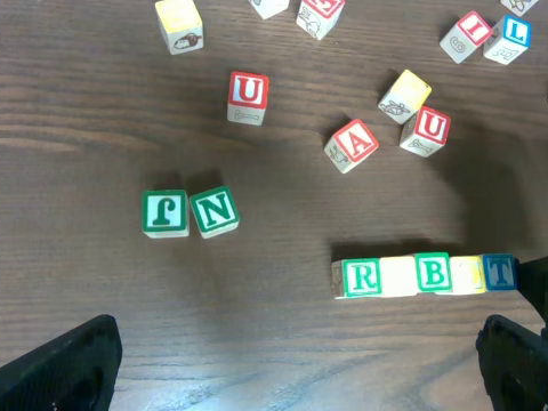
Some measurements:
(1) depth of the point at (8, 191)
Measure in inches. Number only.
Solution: 11.2
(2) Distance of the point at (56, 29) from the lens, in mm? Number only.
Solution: 319
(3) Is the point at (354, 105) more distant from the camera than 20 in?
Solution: no
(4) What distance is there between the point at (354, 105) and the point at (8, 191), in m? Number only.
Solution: 0.289
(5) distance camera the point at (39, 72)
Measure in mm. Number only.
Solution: 308
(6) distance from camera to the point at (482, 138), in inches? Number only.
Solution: 13.9
